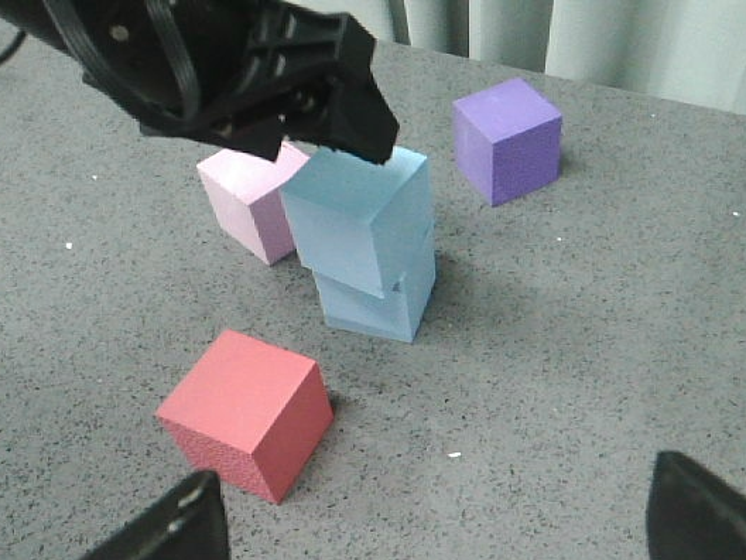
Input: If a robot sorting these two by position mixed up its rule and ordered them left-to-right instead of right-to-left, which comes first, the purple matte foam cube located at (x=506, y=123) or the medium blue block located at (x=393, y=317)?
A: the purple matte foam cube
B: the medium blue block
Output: B: the medium blue block
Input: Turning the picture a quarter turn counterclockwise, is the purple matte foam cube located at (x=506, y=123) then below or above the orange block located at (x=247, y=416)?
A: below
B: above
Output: B: above
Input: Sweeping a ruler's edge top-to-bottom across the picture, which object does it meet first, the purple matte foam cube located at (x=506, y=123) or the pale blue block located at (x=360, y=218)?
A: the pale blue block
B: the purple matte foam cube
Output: B: the purple matte foam cube
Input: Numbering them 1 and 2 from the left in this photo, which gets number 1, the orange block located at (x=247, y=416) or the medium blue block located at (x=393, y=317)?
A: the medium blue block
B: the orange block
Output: B: the orange block
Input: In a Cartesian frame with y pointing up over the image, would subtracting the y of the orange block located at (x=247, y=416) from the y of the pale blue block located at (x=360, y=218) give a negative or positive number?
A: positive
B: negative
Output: A: positive
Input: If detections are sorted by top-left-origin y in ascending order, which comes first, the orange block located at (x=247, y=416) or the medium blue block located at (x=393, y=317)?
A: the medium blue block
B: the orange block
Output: A: the medium blue block
